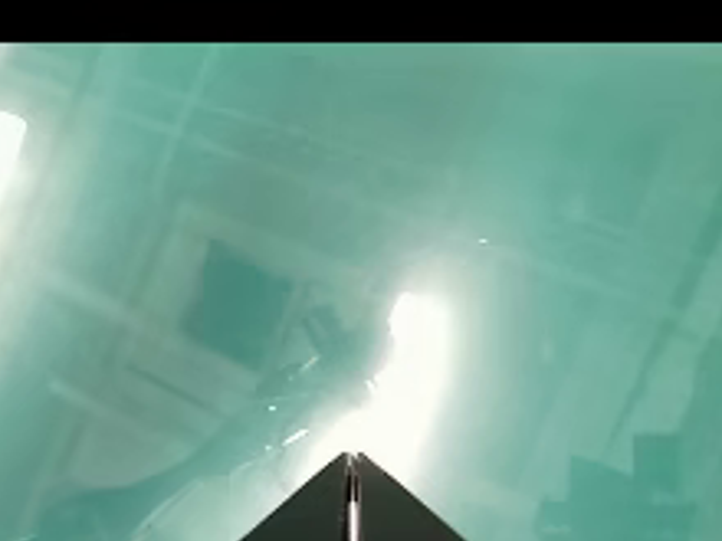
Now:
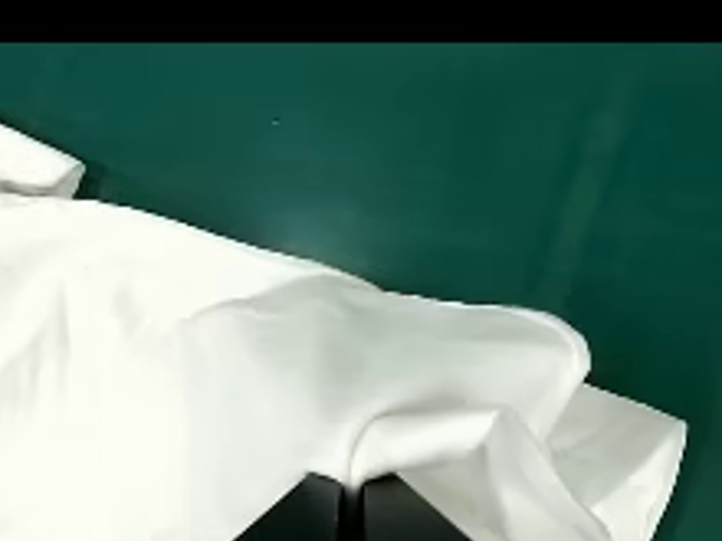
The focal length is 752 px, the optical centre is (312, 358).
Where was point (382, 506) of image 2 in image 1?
on the gripper
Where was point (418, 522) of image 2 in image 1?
on the gripper
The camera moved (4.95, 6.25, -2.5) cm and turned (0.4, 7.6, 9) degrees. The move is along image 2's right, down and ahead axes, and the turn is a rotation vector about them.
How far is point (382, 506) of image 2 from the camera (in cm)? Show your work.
In image 1: it moves with the camera, so can't triangulate
Depth by eye ≈ 13.5 cm
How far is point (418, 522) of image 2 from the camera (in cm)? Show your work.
In image 1: it moves with the camera, so can't triangulate
Depth by eye ≈ 12.7 cm
